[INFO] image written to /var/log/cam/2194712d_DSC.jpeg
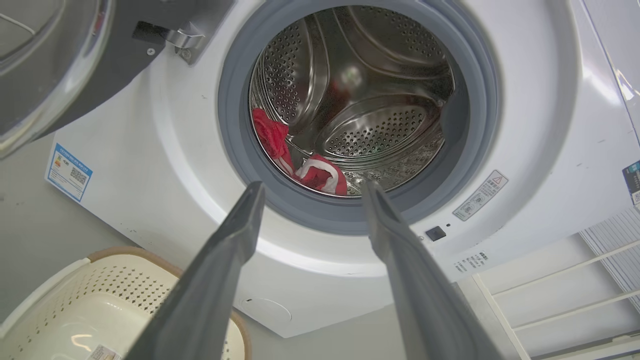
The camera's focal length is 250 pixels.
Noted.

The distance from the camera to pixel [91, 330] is 15 inches.
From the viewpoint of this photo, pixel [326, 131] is 29 inches away.
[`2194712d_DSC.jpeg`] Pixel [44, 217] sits 17 inches from the camera.
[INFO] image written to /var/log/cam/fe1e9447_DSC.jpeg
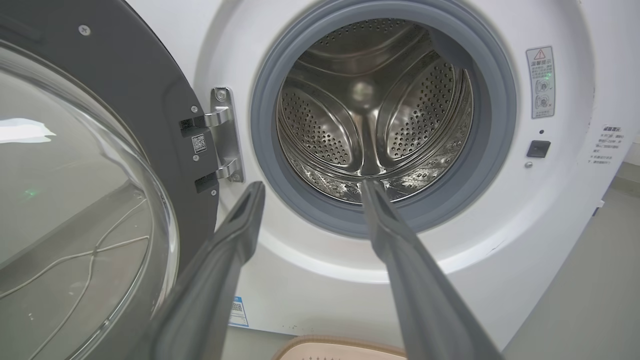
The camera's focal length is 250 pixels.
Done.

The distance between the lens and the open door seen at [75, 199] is 8 inches.
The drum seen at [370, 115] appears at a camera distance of 28 inches.
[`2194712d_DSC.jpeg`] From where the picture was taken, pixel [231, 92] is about 12 inches away.
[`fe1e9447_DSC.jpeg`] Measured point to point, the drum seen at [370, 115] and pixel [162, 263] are 24 inches apart.
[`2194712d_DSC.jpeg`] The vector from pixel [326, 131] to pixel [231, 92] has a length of 18 inches.
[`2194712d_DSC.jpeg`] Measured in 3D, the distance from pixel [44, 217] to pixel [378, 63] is 30 inches.
